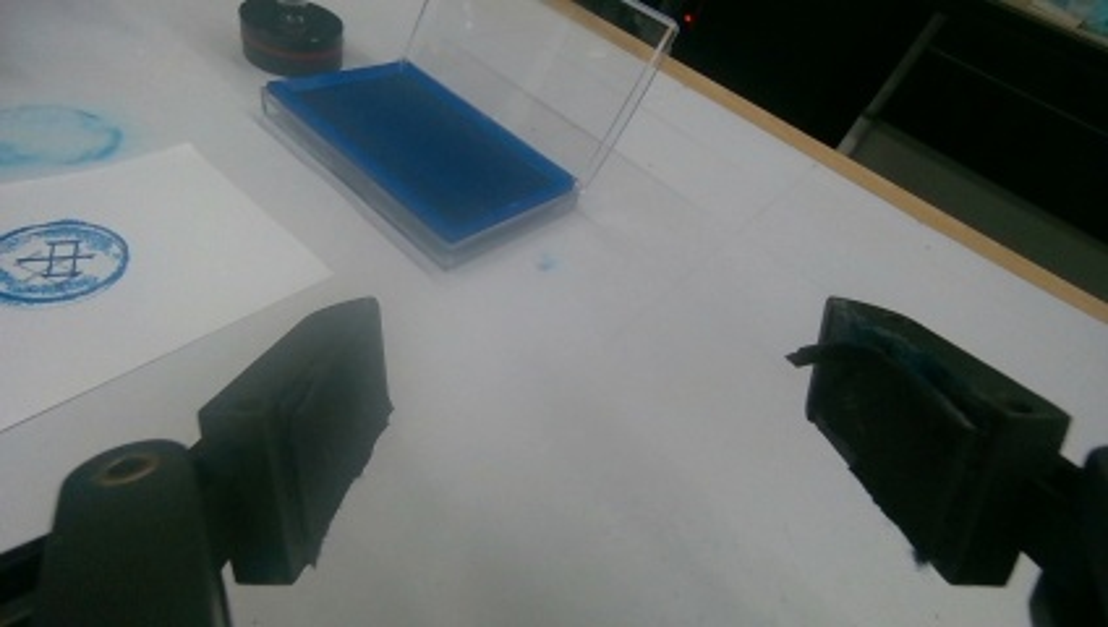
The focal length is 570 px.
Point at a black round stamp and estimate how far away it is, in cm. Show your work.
Location: (288, 35)
Edge pixels: (241, 39), (341, 39)
Apparent span = 341 - 241 = 100 px
Physical span: about 5.0 cm
Depth = focal length * physical span / apparent span = 570 * 5.0 / 100 = 28.5 cm
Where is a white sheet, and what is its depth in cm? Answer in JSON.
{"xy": [129, 280], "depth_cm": 19.1}
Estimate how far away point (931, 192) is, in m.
1.51
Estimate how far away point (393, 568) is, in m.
0.15
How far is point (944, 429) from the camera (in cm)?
6.7
